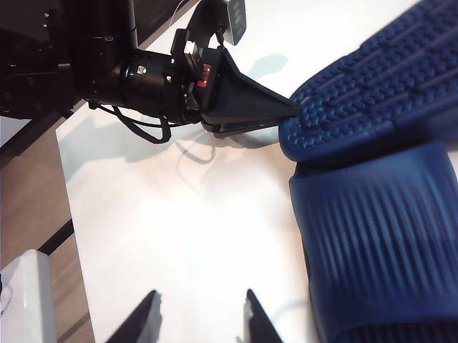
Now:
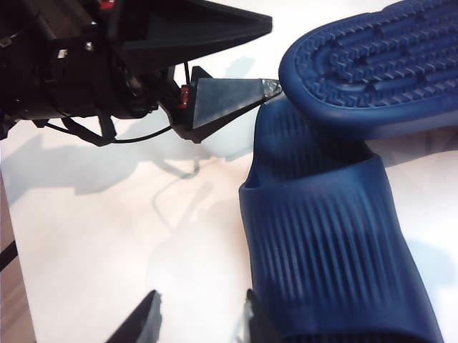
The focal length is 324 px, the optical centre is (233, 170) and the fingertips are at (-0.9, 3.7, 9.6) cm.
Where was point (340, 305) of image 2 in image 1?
[409, 294]
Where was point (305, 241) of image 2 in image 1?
[369, 230]
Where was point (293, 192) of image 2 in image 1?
[352, 179]
